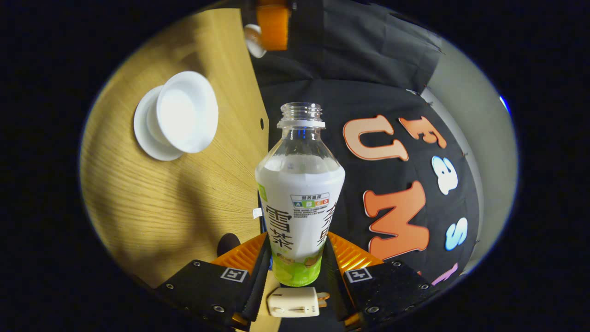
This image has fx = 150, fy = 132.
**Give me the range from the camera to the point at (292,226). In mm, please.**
The point at (292,226) lies at roughly 91 mm from the camera.

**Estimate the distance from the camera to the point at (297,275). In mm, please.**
Measured from the camera, the point at (297,275) is 118 mm away.

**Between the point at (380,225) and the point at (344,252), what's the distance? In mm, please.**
In the real scene, the point at (380,225) and the point at (344,252) are separated by 446 mm, point to point.

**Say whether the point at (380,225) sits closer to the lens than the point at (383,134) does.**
Yes

